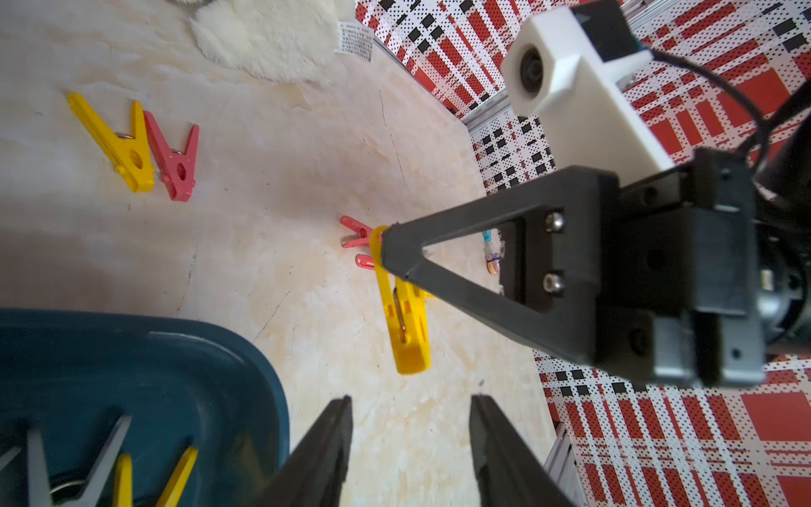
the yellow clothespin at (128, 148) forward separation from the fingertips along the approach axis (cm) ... 10.8
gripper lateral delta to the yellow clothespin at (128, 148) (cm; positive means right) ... -16.2
